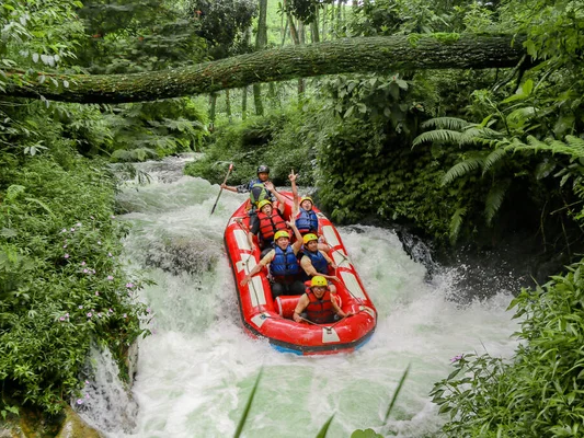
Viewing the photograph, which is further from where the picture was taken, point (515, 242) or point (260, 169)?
point (260, 169)

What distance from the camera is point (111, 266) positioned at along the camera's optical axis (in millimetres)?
4135

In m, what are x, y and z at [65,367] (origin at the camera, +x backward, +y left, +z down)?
(-3.16, 1.58, 1.04)

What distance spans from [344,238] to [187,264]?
8.12ft

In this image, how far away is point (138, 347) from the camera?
470 centimetres

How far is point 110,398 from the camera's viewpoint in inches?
145

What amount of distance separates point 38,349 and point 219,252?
3494 millimetres

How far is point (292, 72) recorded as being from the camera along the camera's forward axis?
4.96 m

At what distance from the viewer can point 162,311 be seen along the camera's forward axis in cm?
543

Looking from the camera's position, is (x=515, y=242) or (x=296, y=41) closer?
(x=515, y=242)

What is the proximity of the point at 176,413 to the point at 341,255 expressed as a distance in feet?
9.83

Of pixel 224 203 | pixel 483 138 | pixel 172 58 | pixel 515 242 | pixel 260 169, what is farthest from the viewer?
pixel 172 58

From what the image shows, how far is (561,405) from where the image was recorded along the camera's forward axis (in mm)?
2109

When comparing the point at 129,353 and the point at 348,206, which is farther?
the point at 348,206

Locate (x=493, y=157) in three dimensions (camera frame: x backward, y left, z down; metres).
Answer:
(-5.13, -2.30, -0.71)

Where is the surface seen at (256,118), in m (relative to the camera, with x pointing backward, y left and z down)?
(-12.74, 0.99, -2.83)

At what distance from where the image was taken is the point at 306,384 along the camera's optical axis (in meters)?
4.41

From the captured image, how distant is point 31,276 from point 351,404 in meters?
2.89

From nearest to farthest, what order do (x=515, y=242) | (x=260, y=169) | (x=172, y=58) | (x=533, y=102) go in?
(x=533, y=102), (x=515, y=242), (x=260, y=169), (x=172, y=58)

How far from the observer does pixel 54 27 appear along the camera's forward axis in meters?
5.13

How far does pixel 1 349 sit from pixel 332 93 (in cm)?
530

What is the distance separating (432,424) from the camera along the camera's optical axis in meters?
3.70

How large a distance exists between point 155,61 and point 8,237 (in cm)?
750
